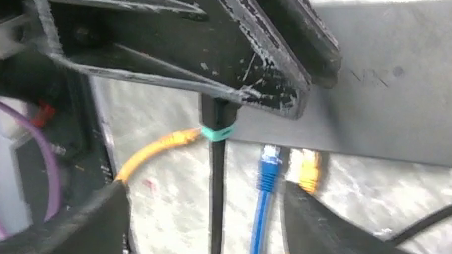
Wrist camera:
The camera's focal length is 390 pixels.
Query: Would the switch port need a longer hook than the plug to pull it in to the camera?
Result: yes
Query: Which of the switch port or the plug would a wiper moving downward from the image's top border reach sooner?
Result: the switch port
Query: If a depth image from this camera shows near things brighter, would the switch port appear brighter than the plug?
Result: no
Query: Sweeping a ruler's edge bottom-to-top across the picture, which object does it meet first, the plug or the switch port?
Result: the plug
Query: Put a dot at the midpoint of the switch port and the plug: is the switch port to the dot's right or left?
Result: right
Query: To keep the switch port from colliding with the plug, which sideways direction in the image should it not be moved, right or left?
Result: left
